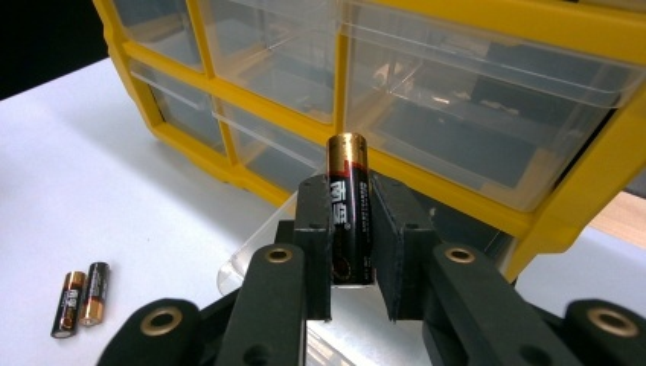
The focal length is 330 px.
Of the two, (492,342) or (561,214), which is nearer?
(492,342)

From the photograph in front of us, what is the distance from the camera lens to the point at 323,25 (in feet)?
0.544

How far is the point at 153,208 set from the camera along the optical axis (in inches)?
12.78

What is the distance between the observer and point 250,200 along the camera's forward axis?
0.329 meters

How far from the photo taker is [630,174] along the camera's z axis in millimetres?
122

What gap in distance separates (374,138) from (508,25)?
93 mm

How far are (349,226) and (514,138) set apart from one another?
104 mm

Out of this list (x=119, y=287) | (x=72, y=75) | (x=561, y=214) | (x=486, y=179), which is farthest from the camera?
(x=72, y=75)

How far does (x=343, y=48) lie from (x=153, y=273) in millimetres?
237

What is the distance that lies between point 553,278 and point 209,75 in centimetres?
32.0

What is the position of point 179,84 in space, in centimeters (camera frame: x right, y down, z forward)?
(-12.4, -8.5, 28.5)

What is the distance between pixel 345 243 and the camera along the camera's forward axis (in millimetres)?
86

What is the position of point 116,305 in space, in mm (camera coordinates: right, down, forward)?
(-161, 96, 258)

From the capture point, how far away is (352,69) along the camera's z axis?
17.7 centimetres

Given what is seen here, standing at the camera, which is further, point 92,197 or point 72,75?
point 72,75

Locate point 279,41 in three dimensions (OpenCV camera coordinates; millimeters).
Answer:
(-26, -85, 199)

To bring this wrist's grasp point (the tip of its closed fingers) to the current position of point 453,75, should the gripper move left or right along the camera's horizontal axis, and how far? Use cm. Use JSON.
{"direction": "right", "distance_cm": 5.0}

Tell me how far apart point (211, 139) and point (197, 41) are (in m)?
0.113

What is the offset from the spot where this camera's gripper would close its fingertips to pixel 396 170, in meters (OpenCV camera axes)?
(0.035, -0.014, 0.083)

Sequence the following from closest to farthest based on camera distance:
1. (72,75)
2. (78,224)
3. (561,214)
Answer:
(561,214) < (78,224) < (72,75)

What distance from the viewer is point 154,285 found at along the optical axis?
10.58 inches

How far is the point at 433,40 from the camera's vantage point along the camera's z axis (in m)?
0.134

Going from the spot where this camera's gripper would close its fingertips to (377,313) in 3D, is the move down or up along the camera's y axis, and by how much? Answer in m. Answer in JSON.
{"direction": "down", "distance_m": 0.092}

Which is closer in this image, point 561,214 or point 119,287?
point 561,214

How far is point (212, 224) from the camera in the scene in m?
0.310

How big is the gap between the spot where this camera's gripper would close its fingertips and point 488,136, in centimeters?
8.6
